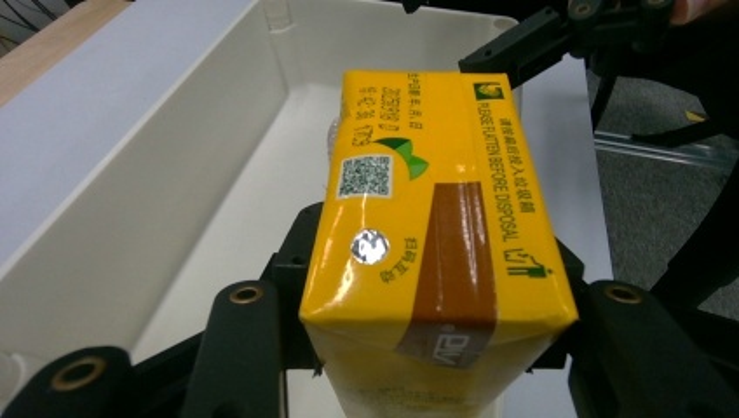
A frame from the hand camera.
Query: If you measured straight from the surface at (213, 220) to the surface at (32, 357) with a ruler, what would you get? A rough figure will do.
Result: 12 cm
Query: The surface at (213, 220) further away than the surface at (112, 100)? Return a boolean.
Result: false
Query: 20 cm: is the surface at (56, 82) farther than that from the camera? Return a boolean.
Result: true
